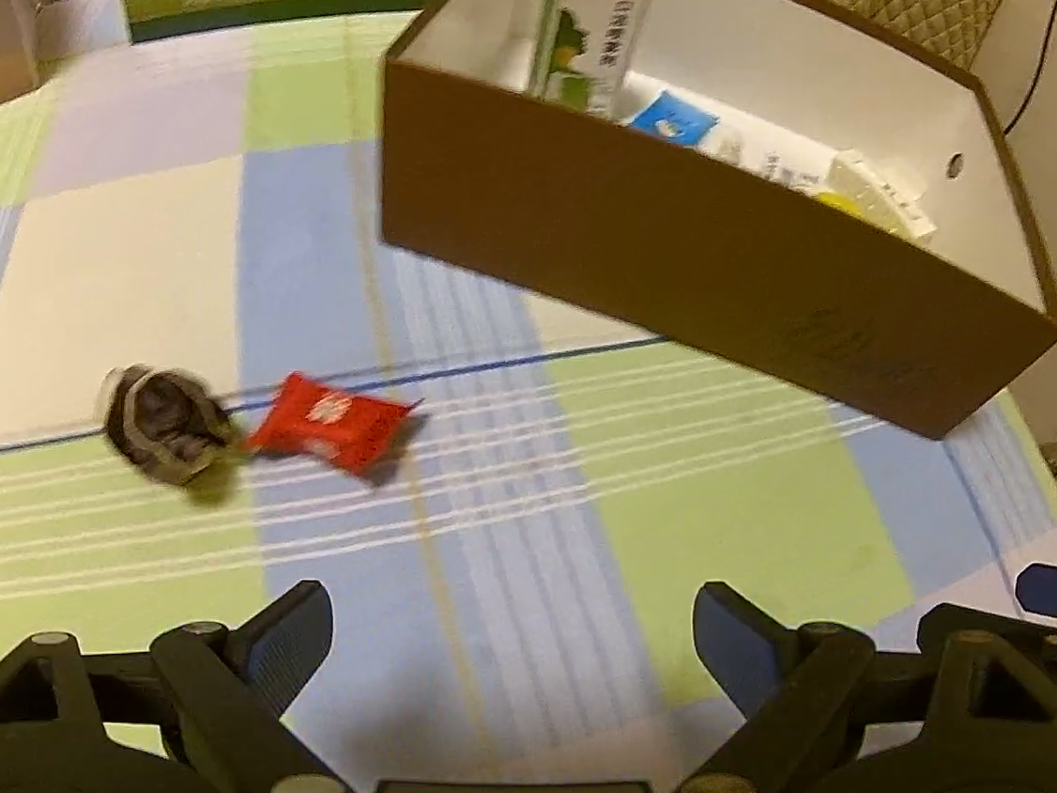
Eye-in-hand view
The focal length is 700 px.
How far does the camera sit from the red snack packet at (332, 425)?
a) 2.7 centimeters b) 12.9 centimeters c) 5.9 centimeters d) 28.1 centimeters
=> d
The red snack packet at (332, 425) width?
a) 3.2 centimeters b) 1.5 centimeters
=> a
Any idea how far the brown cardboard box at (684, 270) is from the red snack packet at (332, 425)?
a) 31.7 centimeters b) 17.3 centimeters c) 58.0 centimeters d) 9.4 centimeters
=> b
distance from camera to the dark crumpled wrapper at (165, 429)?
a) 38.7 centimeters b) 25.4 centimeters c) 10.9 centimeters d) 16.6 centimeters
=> b
